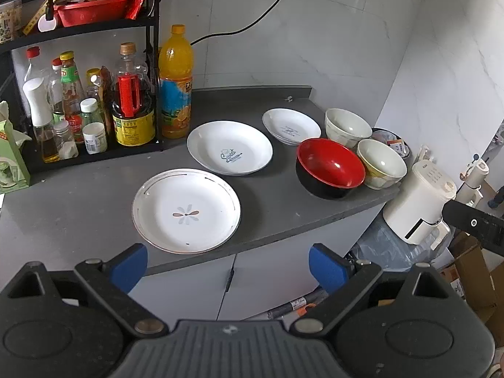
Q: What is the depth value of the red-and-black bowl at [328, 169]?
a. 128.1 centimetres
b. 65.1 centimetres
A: b. 65.1 centimetres
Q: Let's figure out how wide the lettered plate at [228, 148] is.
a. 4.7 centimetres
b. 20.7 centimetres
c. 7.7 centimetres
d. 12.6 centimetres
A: b. 20.7 centimetres
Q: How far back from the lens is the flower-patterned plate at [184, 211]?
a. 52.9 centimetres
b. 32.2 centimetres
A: a. 52.9 centimetres
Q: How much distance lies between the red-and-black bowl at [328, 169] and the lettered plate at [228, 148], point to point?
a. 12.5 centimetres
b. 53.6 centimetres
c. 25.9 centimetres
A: c. 25.9 centimetres
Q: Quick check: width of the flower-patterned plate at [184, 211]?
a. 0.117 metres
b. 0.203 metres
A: b. 0.203 metres
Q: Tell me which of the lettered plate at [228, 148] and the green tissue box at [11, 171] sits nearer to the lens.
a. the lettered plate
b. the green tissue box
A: b. the green tissue box
